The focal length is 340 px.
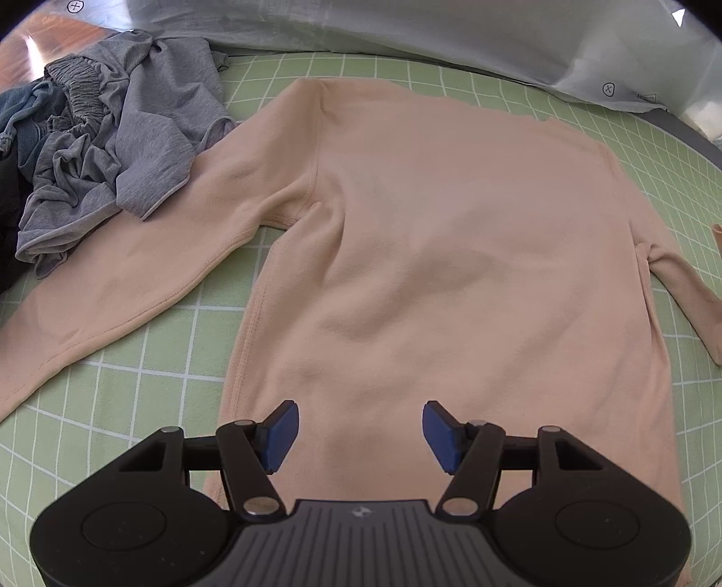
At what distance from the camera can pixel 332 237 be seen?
211 mm

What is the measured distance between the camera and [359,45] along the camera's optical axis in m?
0.301

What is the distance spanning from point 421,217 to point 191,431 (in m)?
0.214

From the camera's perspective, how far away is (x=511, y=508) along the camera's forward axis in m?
0.056

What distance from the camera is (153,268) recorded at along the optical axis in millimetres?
215

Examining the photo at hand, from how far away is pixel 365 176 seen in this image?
0.245 meters

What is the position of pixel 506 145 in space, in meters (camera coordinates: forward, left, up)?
(0.272, -0.143, 0.179)

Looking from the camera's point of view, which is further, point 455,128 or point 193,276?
point 455,128

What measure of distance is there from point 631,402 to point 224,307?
311mm

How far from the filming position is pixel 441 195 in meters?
0.244

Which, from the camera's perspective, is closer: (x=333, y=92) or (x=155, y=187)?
(x=155, y=187)

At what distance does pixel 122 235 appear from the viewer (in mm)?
217

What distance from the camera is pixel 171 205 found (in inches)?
8.47

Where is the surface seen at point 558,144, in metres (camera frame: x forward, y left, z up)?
(0.283, -0.219, 0.204)

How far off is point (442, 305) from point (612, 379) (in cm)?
14.6

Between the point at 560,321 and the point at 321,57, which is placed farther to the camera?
the point at 321,57

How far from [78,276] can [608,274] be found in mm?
455
